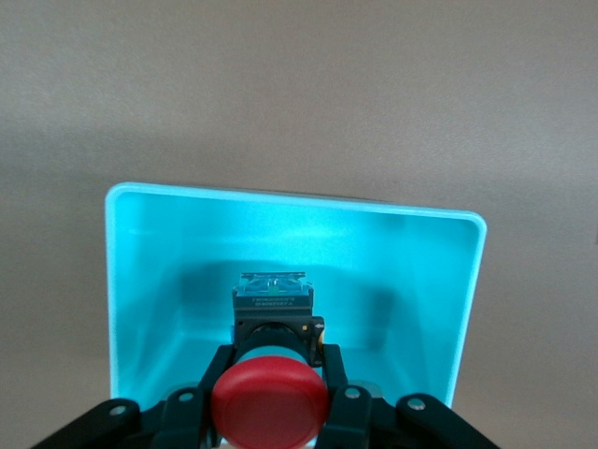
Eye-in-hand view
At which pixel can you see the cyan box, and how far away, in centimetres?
column 160, row 271, 18.0 centimeters
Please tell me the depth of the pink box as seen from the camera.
no pink box in this image
